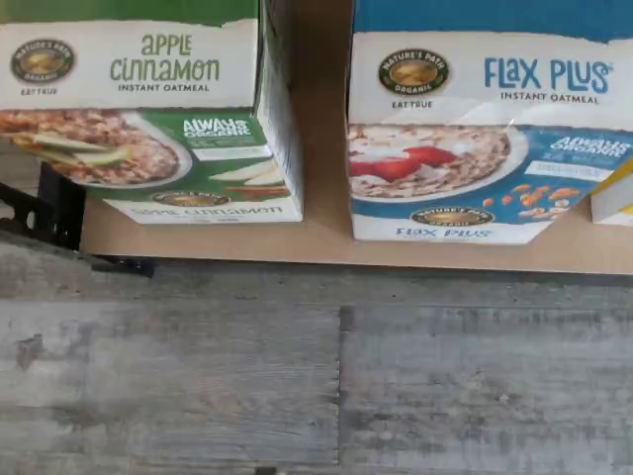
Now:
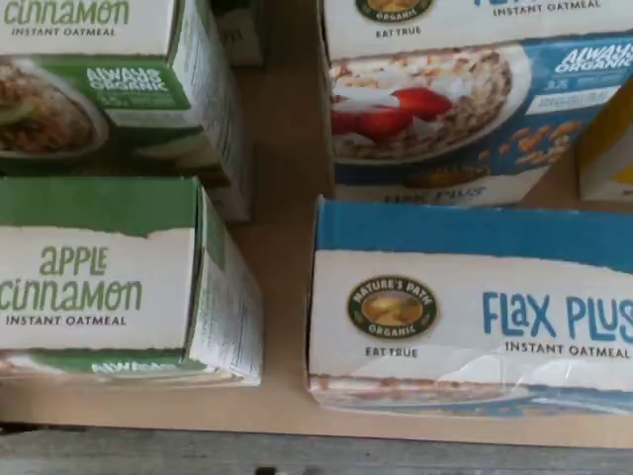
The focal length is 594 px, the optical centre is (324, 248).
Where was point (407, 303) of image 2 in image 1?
[425, 68]
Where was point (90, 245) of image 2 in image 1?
[178, 34]
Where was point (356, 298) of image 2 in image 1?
[385, 66]
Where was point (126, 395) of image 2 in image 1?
[189, 231]
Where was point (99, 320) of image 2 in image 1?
[188, 87]
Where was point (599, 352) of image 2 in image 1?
[574, 99]
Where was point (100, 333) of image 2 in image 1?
[190, 97]
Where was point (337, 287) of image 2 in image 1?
[370, 59]
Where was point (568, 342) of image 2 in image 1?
[550, 92]
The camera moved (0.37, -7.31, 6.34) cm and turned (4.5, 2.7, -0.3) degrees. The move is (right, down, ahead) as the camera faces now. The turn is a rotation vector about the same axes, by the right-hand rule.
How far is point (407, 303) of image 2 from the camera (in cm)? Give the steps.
In image 1: (425, 68)
Lens distortion: small
Without the rotation = (425, 68) rotated by (-4.5, -2.7, 0.3) degrees = (395, 119)
Shift in y = 119 - 303 = -184 px
Pixels from centre = 119 - 248 = -129 px
Depth = (focal length * move down - pixels from centre * move ahead) / shift = (594 * (-7.31) - (-129) * 6.34) / (-184) = (-4342.14 - (-817.86)) / (-184) = -3524.28 / (-184) = 19.2 cm
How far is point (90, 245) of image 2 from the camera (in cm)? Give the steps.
In image 1: (178, 34)
Lens distortion: small
Without the rotation = (178, 34) rotated by (-4.5, -2.7, 0.3) degrees = (153, 82)
Shift in y = 82 - 245 = -163 px
Pixels from centre = 82 - 248 = -166 px
Depth = (focal length * move down - pixels from centre * move ahead) / shift = (594 * (-7.31) - (-166) * 6.34) / (-163) = (-4342.14 - (-1052.44)) / (-163) = -3289.7 / (-163) = 20.2 cm
